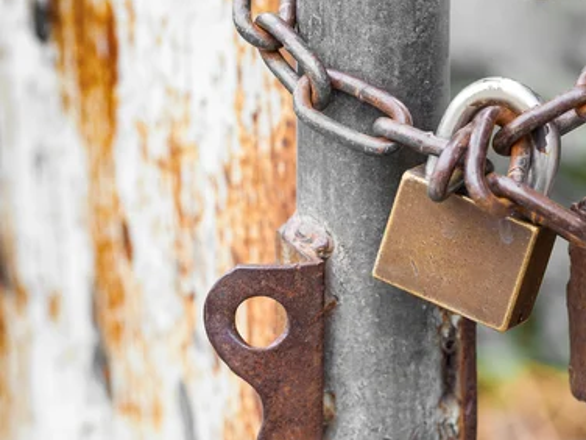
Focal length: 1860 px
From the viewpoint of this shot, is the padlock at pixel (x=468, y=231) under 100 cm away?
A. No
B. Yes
B
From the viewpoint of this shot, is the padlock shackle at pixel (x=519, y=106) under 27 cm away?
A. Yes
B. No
B
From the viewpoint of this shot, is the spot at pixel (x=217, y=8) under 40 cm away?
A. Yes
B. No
B
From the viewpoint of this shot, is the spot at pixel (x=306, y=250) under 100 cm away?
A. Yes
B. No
A
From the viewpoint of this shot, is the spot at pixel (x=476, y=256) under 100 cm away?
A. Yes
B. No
A
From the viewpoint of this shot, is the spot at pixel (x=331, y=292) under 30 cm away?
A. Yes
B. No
B
